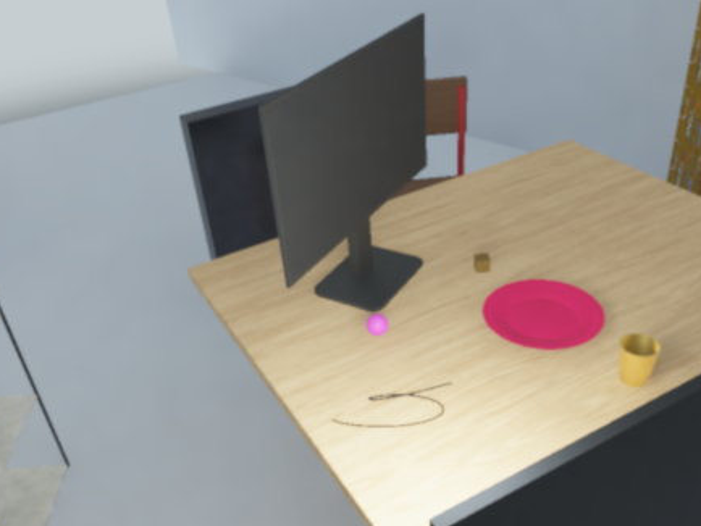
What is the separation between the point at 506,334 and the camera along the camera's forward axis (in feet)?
4.465

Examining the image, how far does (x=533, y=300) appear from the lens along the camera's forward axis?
146.2cm

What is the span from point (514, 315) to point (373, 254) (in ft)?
1.216

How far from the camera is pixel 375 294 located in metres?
1.514

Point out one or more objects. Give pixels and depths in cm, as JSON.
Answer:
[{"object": "cup", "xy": [632, 365], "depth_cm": 120.8}, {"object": "plate", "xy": [543, 313], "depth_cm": 142.4}, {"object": "monitor", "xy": [349, 163], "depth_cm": 139.4}]

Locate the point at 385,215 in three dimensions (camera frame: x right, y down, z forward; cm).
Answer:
(8.7, -11.9, 181.8)

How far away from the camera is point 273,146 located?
117.6 centimetres

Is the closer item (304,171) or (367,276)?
(304,171)

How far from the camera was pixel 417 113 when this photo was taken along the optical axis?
1.593 meters

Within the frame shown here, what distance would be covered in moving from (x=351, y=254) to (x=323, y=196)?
23.1 centimetres

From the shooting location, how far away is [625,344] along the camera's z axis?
4.086 ft

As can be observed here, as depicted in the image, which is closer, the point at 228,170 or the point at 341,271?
the point at 341,271

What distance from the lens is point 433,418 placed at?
1206 mm

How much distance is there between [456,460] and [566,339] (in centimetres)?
35.9

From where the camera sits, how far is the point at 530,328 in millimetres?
1389

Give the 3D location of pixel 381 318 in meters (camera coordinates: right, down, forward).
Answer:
(0.061, 0.107, 1.392)

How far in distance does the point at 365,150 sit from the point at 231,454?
4.220 feet
